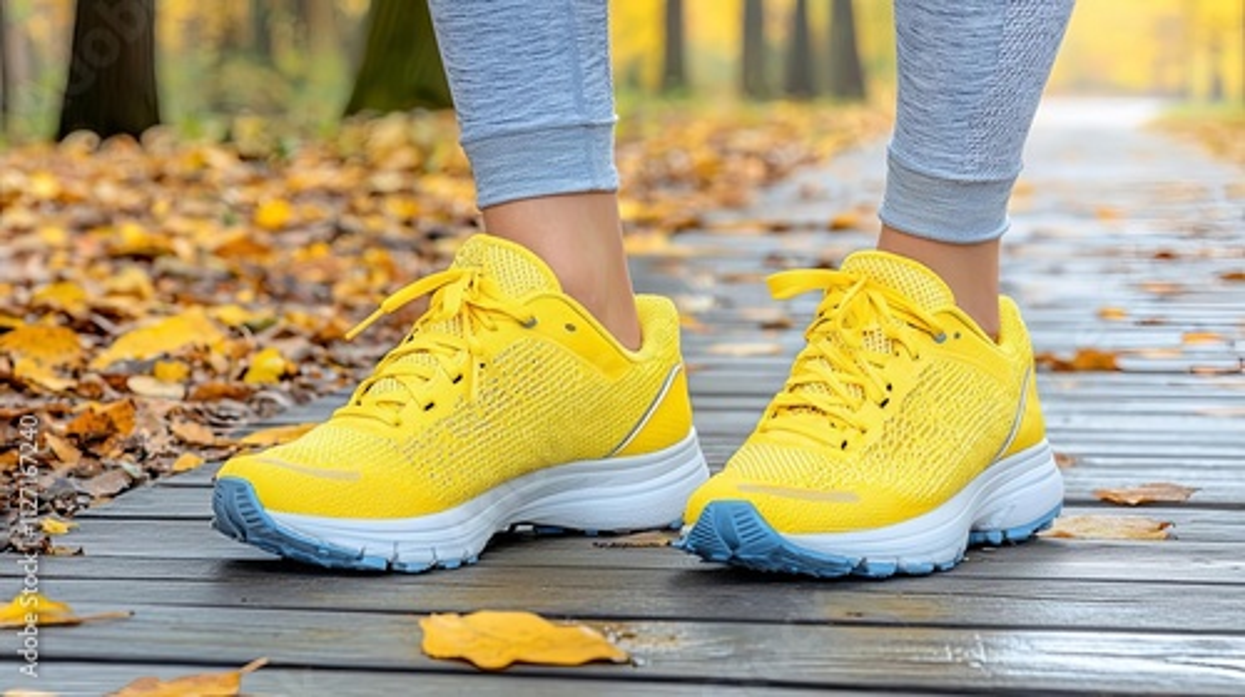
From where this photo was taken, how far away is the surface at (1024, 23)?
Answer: The depth is 139 cm.
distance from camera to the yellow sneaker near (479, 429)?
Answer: About 141 cm.
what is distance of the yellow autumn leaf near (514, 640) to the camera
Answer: Its depth is about 123 cm.
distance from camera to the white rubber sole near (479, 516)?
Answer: 141 cm from the camera.
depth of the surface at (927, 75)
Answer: Its depth is about 141 cm.
